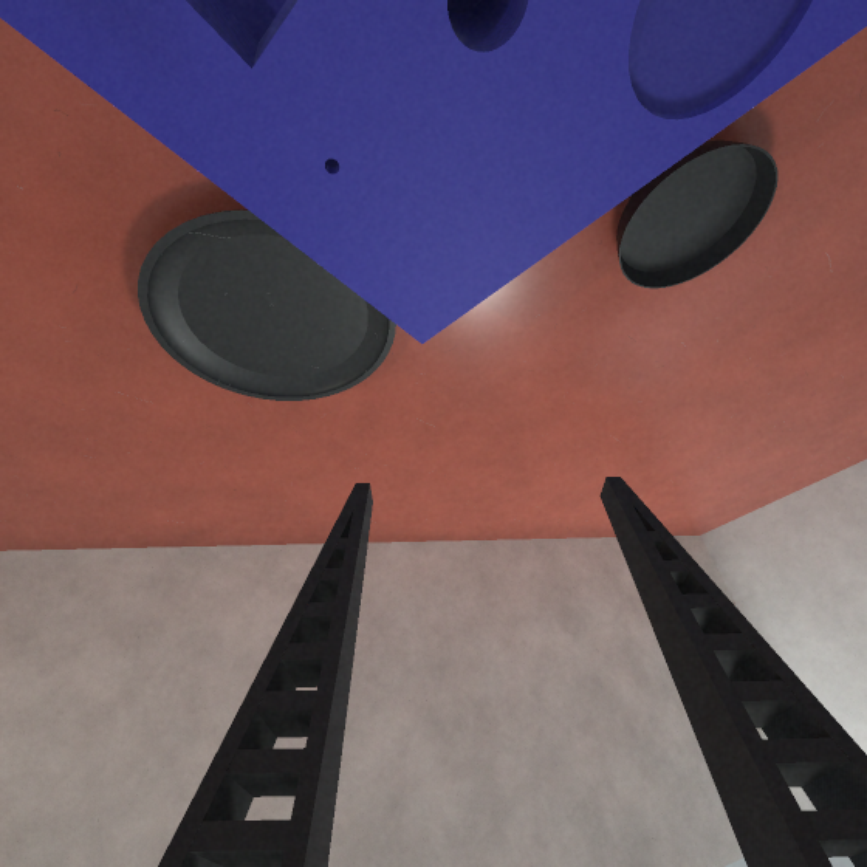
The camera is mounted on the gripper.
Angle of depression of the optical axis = 33 degrees
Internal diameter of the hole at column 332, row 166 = 5 mm
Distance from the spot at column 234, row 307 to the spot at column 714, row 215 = 280 mm
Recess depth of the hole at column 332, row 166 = 4 mm
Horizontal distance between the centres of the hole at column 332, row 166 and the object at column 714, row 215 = 196 mm
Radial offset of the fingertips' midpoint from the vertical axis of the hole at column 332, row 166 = 58 mm
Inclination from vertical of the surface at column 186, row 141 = 90 degrees
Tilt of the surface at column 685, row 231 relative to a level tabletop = 0 degrees
